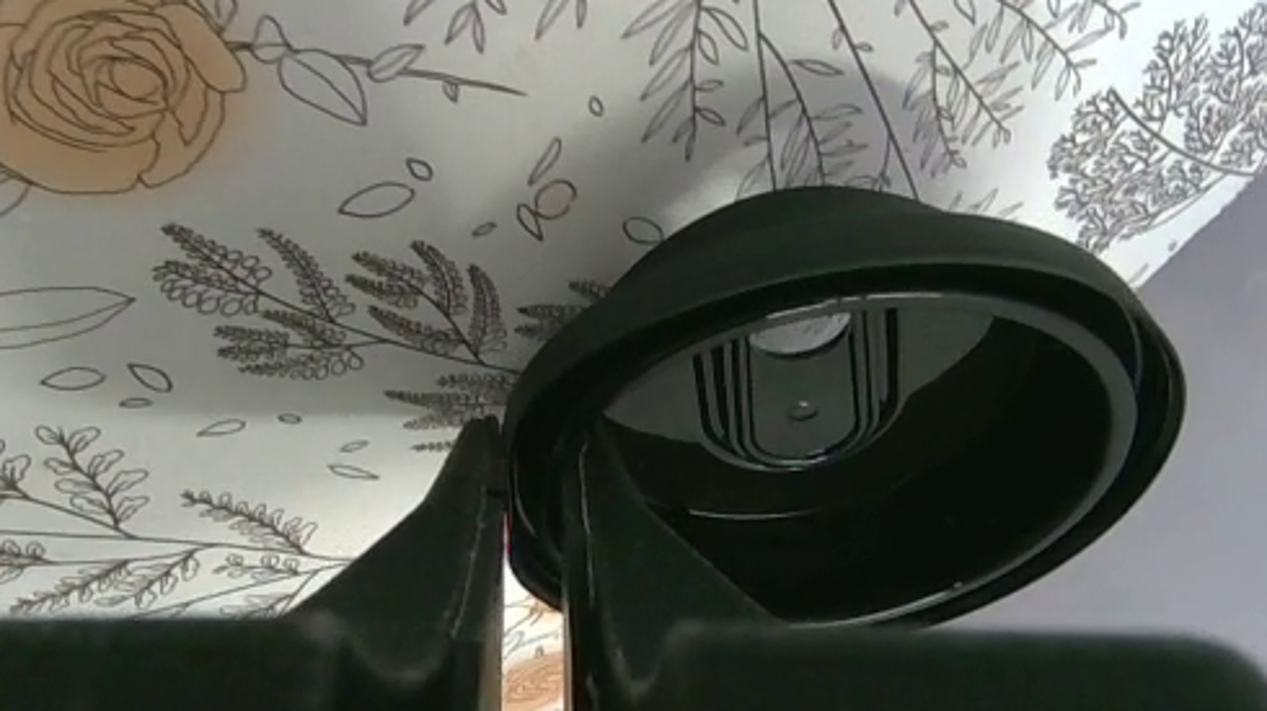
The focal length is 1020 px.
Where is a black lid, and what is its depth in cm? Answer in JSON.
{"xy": [890, 402], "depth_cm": 15.6}
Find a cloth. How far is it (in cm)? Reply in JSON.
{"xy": [223, 53], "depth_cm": 10.0}
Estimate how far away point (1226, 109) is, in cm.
17.8
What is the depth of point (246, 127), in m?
0.107
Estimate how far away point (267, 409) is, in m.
0.137
